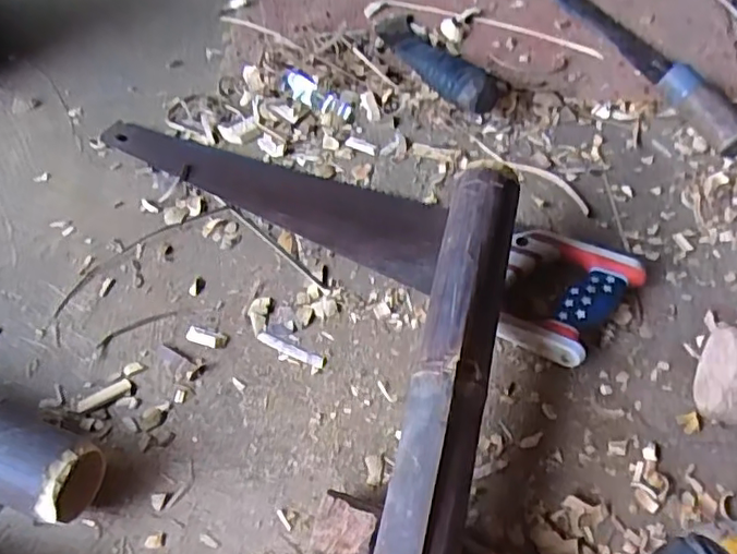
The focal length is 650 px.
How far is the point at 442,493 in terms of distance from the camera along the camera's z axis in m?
0.394

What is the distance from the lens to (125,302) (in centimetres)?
55.5

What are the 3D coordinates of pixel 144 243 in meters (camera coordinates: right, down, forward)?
(-0.203, -0.030, 0.587)

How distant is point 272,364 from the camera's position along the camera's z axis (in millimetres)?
529

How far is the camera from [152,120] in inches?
26.42

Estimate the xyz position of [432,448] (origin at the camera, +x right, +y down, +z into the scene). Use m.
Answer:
(0.040, 0.107, 0.403)

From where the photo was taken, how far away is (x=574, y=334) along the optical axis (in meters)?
0.506

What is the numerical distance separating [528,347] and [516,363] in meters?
0.017

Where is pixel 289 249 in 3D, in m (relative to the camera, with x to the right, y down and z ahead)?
(-0.071, -0.025, 0.586)

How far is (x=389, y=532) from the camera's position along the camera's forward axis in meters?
0.389

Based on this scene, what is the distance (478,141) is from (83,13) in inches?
19.26

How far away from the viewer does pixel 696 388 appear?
503 mm

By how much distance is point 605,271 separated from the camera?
54.4 centimetres

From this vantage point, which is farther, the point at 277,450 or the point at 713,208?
the point at 713,208

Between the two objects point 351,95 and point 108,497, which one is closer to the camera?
point 108,497

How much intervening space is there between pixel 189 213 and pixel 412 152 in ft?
0.740

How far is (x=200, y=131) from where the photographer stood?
65.6 cm

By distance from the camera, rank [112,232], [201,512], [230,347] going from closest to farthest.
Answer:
[201,512] → [230,347] → [112,232]

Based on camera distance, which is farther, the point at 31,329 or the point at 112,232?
the point at 112,232

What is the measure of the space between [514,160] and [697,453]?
0.310 meters

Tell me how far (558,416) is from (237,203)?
336 mm

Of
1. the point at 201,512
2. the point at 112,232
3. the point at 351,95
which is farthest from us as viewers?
the point at 351,95

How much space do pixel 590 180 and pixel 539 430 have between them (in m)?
0.262
